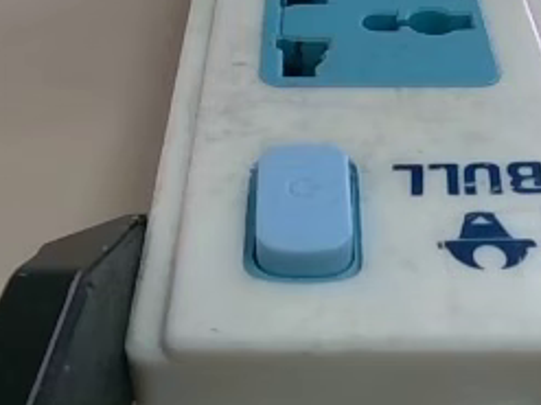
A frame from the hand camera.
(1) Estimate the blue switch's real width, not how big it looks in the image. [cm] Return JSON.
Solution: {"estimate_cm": 1.2}
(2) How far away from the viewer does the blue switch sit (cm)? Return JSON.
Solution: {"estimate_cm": 9.6}
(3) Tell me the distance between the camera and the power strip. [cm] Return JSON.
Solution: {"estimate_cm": 11.1}
